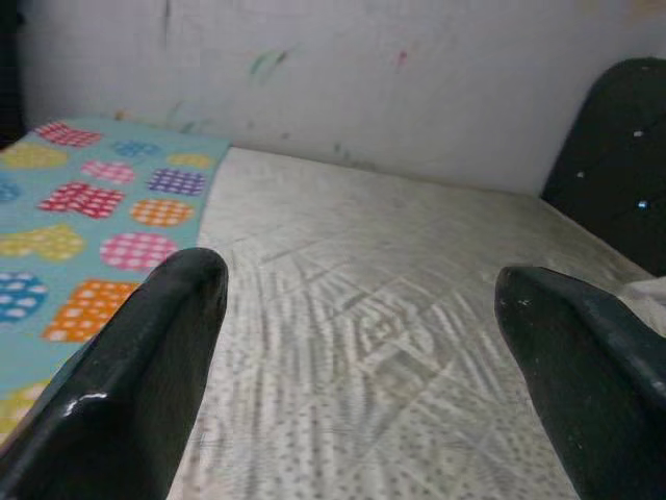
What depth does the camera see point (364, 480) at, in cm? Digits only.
46.0

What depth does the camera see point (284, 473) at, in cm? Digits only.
44.7

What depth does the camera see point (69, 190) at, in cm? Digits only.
87.4

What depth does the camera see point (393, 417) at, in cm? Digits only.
54.5

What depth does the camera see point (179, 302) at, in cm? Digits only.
7.3

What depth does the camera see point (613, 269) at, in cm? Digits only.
119.2

